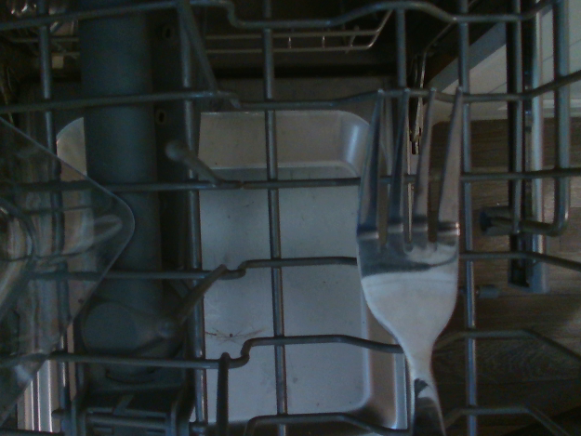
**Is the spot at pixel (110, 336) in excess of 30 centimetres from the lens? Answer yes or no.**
No.

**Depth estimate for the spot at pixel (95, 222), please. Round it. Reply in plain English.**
The spot at pixel (95, 222) has a depth from the camera of 21 centimetres.

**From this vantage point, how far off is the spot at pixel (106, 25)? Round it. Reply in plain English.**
The camera is separated from the spot at pixel (106, 25) by 21 centimetres.

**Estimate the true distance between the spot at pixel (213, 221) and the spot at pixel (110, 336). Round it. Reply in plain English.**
The spot at pixel (110, 336) lies at a distance from the spot at pixel (213, 221) of about 39 centimetres.

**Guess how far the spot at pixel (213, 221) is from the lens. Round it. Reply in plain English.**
The z-distance from the camera to the spot at pixel (213, 221) is 62 centimetres.

